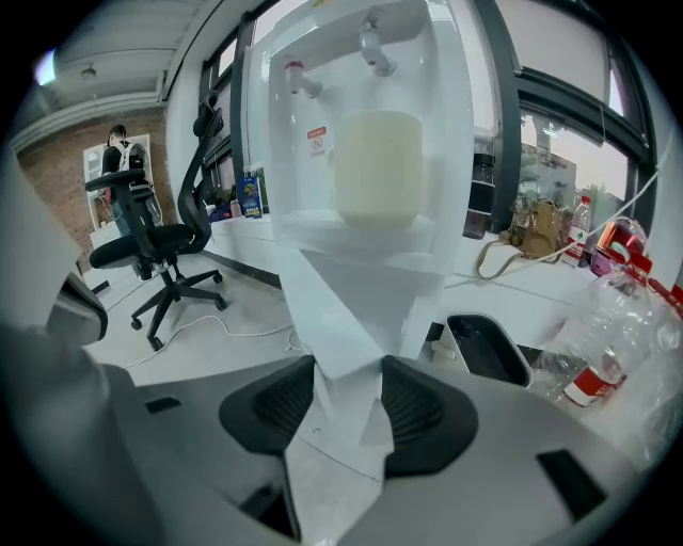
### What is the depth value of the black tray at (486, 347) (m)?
About 0.356 m.

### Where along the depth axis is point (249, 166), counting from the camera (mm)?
About 1084 mm.

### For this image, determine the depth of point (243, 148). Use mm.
About 1002 mm.

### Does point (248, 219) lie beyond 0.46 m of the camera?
Yes.

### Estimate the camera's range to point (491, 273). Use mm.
About 357 mm.

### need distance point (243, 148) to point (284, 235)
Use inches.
About 56.5 in.

